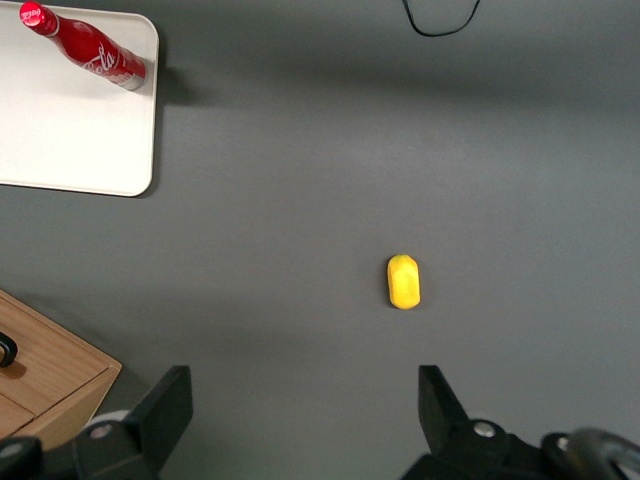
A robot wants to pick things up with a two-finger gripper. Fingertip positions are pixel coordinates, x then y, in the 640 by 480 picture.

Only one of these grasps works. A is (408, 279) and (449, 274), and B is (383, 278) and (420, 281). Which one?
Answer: B

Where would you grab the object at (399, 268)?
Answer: [[381, 281], [422, 279]]

